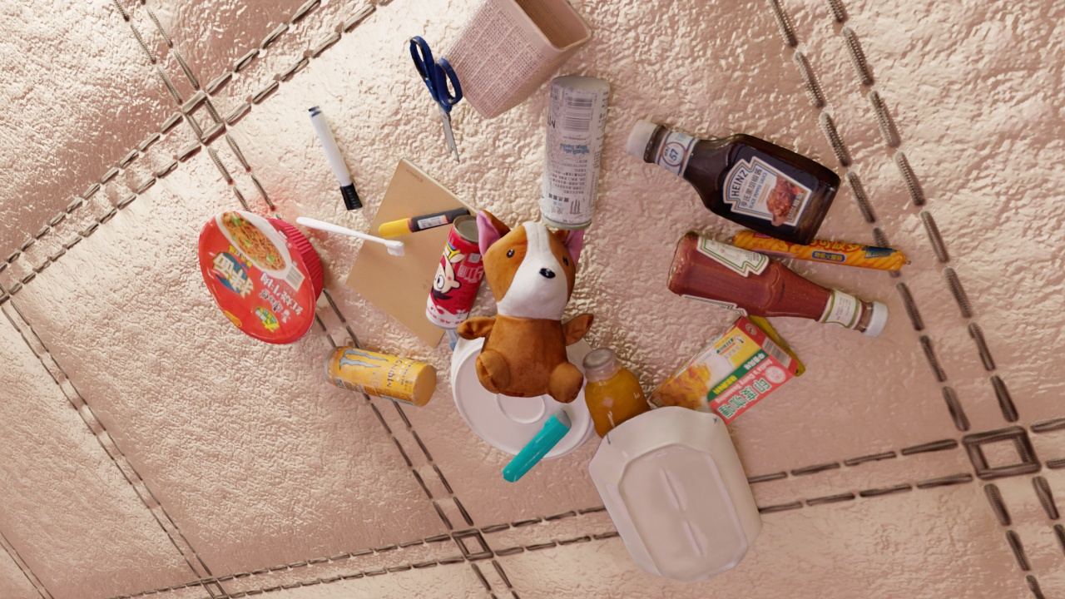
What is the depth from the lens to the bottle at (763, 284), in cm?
73.6
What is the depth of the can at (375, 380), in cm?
102.3
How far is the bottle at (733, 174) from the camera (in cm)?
72.0
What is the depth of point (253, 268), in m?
0.988
